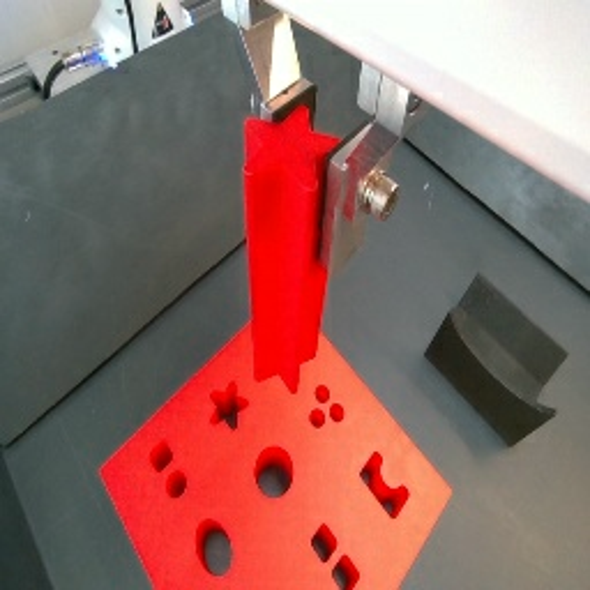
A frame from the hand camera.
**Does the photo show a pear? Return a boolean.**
False

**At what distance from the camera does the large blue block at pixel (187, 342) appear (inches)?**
I can't see the large blue block here.

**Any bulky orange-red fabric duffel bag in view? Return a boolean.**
False

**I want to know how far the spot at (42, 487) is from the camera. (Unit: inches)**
Roughly 14.1 in.

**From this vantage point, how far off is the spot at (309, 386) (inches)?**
Close to 14.4 in.

